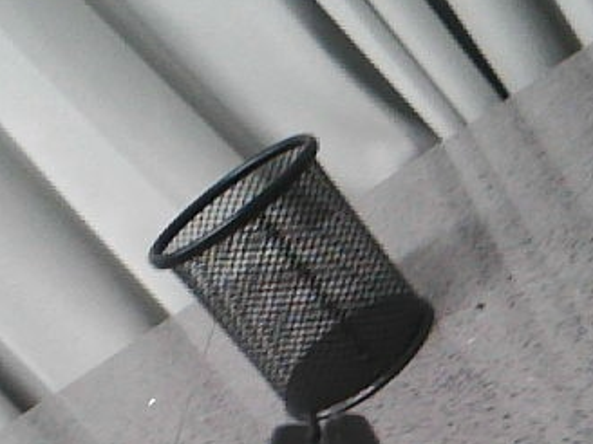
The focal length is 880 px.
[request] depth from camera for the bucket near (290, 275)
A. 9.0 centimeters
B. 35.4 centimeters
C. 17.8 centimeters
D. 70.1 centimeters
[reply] B
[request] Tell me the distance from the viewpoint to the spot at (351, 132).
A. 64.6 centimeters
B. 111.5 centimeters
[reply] A
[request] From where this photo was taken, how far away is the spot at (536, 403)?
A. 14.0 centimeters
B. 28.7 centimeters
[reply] B
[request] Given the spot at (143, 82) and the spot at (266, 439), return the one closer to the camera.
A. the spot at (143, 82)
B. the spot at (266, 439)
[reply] B
